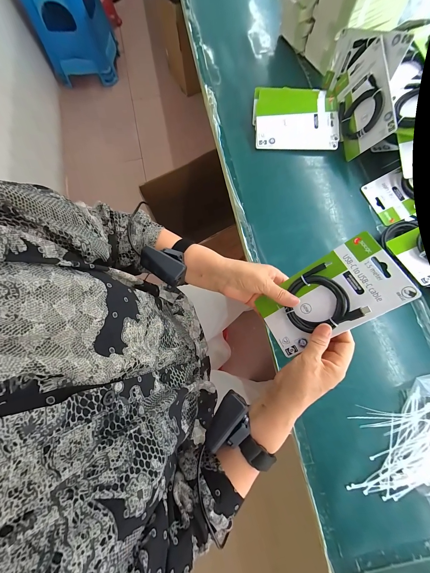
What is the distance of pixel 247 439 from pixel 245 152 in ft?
1.81

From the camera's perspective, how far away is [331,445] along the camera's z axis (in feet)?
1.14

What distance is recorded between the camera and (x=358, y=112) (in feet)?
1.49

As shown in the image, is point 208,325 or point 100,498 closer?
point 100,498

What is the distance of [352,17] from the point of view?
459 mm

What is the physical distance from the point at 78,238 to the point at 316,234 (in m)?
0.41

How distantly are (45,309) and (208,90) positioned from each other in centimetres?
64.9

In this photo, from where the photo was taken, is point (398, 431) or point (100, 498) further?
point (398, 431)

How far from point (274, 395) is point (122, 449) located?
19.0cm

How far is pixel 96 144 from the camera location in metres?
1.81

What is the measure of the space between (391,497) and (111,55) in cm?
229.8

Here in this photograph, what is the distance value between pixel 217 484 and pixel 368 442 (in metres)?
0.25

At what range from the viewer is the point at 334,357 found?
0.28 metres

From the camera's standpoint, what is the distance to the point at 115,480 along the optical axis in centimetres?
16.8

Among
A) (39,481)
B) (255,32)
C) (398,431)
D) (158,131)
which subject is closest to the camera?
(39,481)

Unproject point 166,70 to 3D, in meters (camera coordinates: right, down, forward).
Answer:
(-0.314, -1.417, 1.426)

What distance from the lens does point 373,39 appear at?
0.42 meters

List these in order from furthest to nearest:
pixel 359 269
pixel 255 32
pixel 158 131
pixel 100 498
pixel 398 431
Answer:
1. pixel 158 131
2. pixel 255 32
3. pixel 398 431
4. pixel 359 269
5. pixel 100 498

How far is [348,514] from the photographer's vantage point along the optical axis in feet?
1.05

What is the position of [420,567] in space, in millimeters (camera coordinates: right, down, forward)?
(288, 393, 304)

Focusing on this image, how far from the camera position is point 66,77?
1492mm

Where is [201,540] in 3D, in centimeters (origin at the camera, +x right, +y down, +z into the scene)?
(-1.5, 29.4, 25.1)

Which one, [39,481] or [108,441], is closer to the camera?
[39,481]
